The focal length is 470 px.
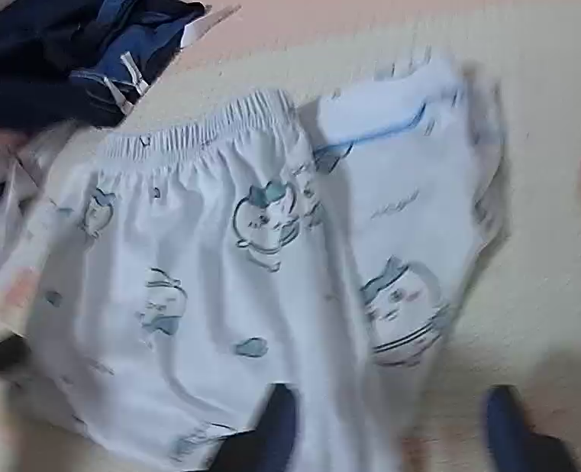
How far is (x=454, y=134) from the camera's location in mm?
189

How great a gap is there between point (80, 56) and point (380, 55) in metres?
0.26

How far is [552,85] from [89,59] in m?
0.34

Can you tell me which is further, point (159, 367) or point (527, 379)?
point (159, 367)

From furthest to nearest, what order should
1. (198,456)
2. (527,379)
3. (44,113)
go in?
1. (44,113)
2. (198,456)
3. (527,379)

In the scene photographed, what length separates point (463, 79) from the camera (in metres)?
0.20

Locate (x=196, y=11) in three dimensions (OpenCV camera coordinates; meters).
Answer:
(-0.088, -0.190, 0.364)

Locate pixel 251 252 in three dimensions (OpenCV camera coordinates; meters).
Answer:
(-0.017, 0.007, 0.204)

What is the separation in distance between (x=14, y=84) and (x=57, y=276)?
171 mm

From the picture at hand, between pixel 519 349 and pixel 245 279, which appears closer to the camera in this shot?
pixel 519 349

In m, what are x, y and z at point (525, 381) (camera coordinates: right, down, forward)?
(0.075, 0.047, 0.133)

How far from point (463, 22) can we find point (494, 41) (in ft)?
0.09

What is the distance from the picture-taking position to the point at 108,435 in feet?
0.68

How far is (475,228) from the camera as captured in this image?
16.9cm

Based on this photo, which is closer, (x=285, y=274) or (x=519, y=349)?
(x=519, y=349)

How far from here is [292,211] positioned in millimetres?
201

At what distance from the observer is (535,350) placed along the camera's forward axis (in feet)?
0.45

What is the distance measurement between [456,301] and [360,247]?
0.05 metres

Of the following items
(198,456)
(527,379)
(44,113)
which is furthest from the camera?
(44,113)

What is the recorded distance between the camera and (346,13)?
28.1cm

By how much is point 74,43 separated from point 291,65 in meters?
0.21

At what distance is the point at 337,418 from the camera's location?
0.16 meters

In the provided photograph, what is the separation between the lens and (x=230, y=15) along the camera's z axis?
34.7cm
